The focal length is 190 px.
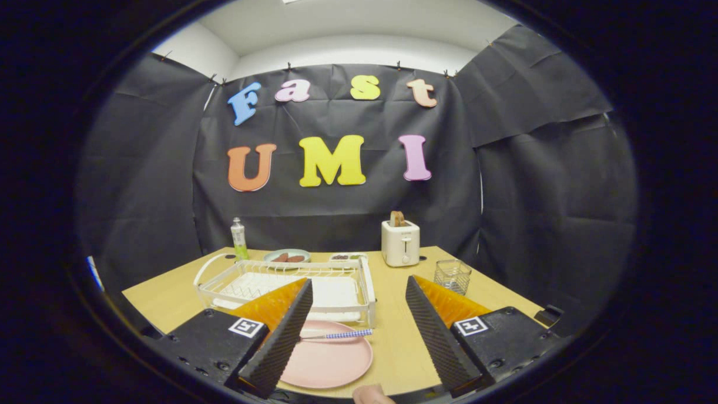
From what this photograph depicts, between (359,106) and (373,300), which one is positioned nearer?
(373,300)

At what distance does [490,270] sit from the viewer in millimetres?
847

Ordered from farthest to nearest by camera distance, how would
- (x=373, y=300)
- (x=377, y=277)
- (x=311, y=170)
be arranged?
1. (x=311, y=170)
2. (x=377, y=277)
3. (x=373, y=300)

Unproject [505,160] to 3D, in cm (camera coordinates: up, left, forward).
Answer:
(26.5, -79.6, 78.0)

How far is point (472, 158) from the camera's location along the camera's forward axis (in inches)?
40.02

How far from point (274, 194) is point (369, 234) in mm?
567

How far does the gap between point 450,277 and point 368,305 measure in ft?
0.725

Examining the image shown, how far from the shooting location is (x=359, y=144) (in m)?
1.001

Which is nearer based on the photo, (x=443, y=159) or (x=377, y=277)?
(x=377, y=277)

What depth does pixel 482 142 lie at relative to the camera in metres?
0.929

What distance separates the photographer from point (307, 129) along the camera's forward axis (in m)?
0.967

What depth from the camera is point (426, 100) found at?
1027 mm

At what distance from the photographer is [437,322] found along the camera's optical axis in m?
0.072

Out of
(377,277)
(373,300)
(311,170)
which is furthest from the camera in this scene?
(311,170)

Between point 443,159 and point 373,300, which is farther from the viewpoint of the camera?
point 443,159

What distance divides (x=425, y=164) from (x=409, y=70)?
2.876 ft

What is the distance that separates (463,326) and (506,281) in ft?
3.501

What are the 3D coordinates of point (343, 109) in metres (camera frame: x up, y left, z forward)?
(0.622, 0.092, 0.986)

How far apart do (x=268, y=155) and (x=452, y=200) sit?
109.9cm

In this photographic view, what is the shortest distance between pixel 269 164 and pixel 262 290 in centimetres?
77.9

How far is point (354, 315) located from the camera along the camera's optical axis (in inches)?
12.36

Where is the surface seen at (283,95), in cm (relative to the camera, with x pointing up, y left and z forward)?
(77.4, 47.6, 94.1)

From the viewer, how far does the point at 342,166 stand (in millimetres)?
993
